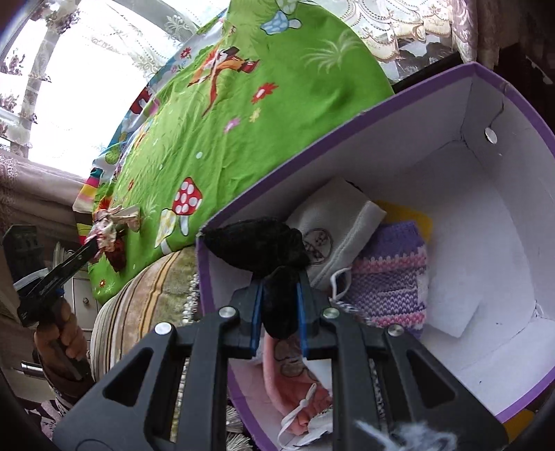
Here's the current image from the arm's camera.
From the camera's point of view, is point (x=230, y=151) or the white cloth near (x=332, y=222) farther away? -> point (x=230, y=151)
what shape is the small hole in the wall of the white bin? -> it's a small round or oval hole.
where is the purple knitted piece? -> it's inside the white bin with the purple rim.
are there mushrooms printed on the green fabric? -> yes, there are
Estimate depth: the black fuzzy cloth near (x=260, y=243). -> roughly 10.8 centimeters
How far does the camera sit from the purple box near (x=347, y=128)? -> roughly 13.5 centimeters
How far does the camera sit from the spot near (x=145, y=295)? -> roughly 17.7 centimeters
